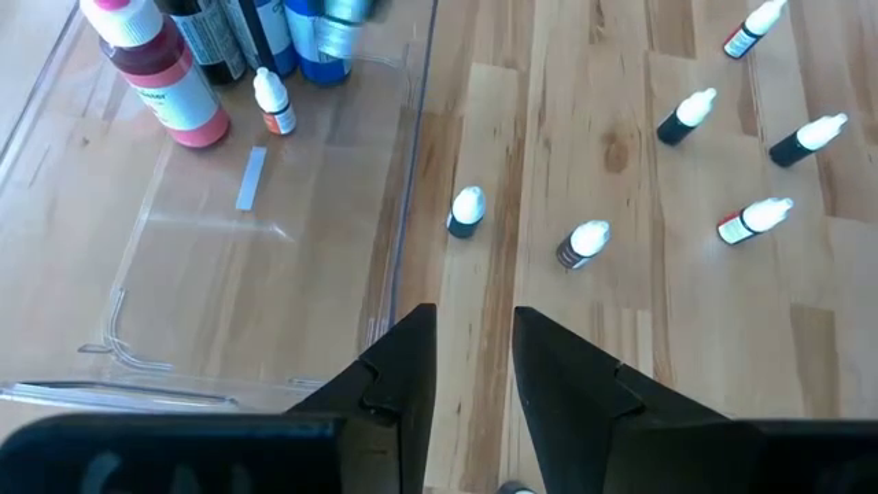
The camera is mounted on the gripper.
> Cutting the print down the middle and keeping only the left piece, would you still have most of the dark bottle at column 214, row 32?
A) yes
B) no
A
> Seen from the wrist camera, if a straight sideways move brings the gripper against the dark bottle at column 214, row 32, which side of the dark bottle at column 214, row 32, right or left, gets touched?
A) right
B) left
A
> Suppose the image is mirrored so that its top and bottom trade places. Is the larger red bottle at column 144, row 47 then on the right or left side?
A) left
B) right
A
> To get the larger red bottle at column 144, row 47 centred in the shot as soon as possible, should the camera turn left or right?
A) right
B) left
B
